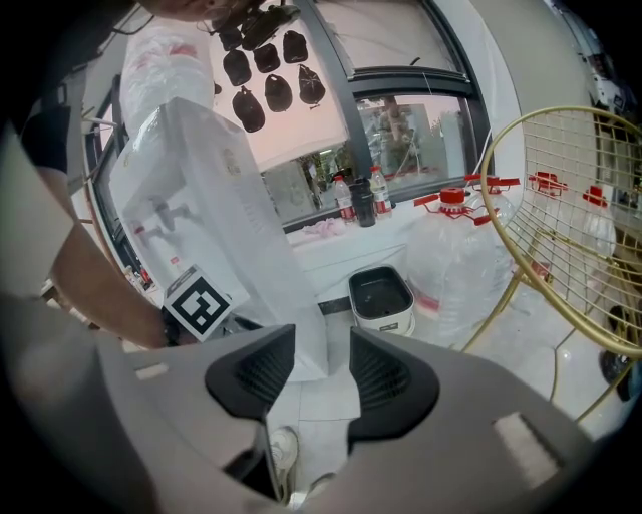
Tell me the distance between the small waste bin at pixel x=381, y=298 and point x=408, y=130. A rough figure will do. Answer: 38 inches
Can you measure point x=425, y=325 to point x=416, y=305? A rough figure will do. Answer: 3 inches
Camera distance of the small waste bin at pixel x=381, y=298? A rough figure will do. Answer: 24 inches
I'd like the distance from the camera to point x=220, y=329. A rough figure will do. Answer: 7 inches
